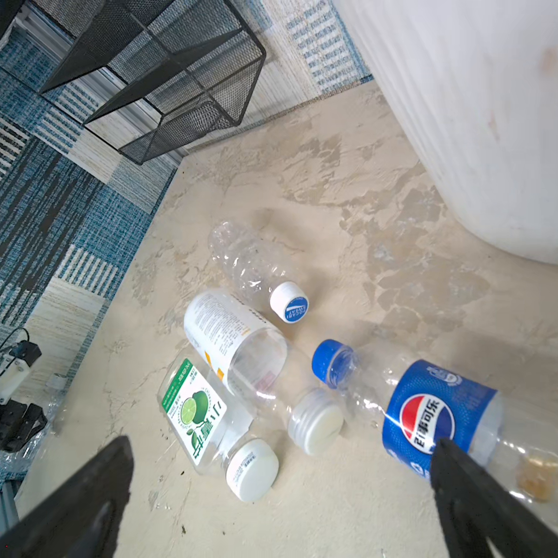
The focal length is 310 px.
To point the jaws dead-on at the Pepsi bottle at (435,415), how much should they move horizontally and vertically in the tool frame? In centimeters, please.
The gripper should go 7.6 centimetres to the right and 4.2 centimetres down.
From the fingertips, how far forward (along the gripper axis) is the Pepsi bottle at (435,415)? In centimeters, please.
About 5.1 centimetres, forward only.
